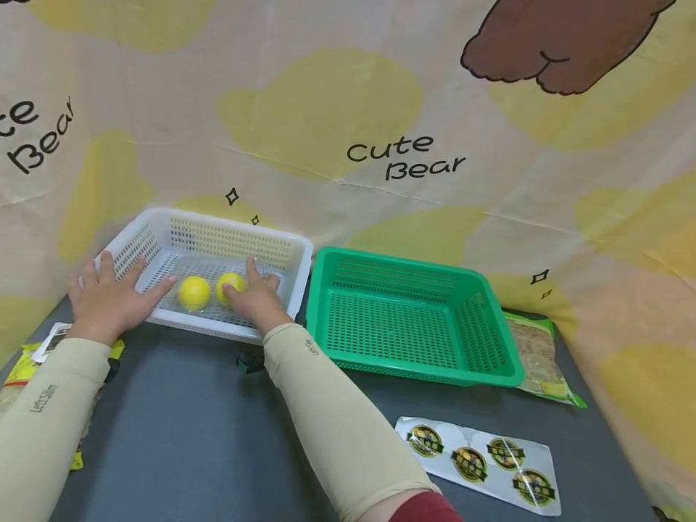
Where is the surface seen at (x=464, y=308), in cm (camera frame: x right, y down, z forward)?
(23.8, 11.0, 74.3)

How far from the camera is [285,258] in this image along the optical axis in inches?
28.29

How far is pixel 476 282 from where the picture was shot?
2.387 feet

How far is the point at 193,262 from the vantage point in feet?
2.32

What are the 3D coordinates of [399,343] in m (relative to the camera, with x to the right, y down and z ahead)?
(0.099, 0.180, 0.689)

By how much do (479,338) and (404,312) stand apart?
150 mm

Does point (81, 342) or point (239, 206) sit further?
point (239, 206)

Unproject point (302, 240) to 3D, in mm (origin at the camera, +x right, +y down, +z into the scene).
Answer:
(-93, -45, 693)

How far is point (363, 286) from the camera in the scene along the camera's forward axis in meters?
0.75

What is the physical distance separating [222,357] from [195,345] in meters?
0.06

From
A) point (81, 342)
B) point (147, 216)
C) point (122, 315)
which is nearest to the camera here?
point (81, 342)

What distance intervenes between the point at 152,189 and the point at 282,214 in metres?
0.25

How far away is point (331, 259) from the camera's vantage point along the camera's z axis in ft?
2.27

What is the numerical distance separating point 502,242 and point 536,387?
0.30m

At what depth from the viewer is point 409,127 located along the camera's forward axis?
20.69 inches

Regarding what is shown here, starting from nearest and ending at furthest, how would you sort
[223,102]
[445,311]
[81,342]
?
[81,342] → [223,102] → [445,311]

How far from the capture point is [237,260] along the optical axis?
0.75 meters

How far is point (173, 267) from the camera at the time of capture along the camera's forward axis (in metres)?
0.69

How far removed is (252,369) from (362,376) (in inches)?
8.13

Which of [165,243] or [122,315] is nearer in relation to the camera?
[122,315]

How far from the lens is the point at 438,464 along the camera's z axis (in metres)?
0.53

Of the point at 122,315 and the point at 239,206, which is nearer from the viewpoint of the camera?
the point at 122,315

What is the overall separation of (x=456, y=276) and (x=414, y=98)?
1.329ft
